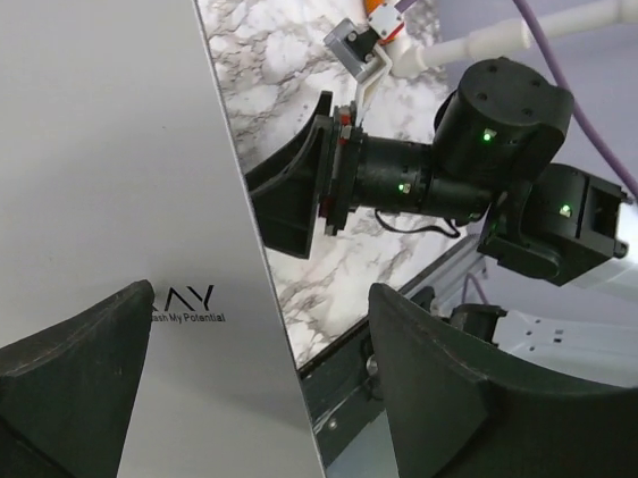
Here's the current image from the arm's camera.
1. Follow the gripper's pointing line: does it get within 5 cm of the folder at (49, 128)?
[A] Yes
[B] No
[B]
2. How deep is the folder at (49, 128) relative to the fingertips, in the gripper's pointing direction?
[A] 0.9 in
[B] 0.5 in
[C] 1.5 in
[C]
